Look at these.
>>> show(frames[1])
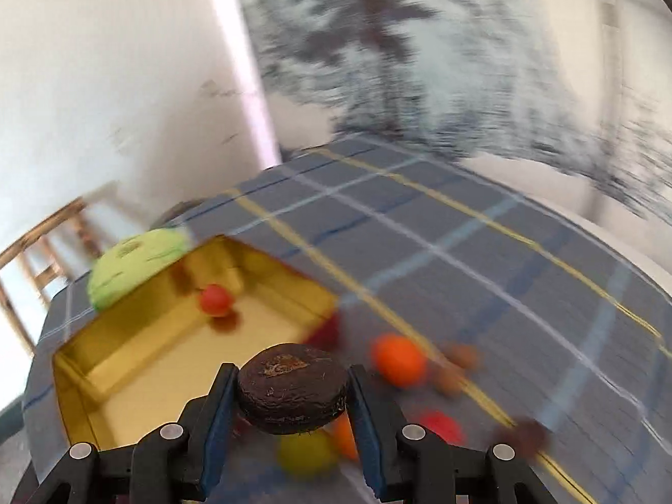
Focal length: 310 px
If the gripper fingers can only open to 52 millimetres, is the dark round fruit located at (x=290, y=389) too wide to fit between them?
no

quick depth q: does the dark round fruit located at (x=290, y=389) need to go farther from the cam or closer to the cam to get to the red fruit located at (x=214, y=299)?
farther

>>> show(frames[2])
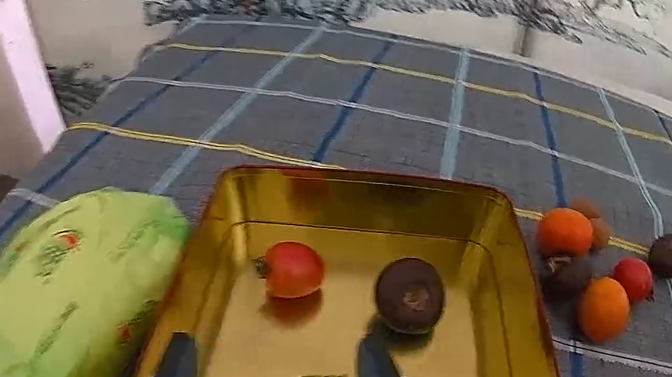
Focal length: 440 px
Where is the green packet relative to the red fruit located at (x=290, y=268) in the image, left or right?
left

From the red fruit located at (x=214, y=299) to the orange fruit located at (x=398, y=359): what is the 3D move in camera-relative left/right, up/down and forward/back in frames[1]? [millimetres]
right: 148; down: 38; back: 95

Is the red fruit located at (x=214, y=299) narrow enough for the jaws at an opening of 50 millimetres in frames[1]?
yes

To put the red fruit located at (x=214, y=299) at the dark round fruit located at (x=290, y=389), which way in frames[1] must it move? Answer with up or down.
down

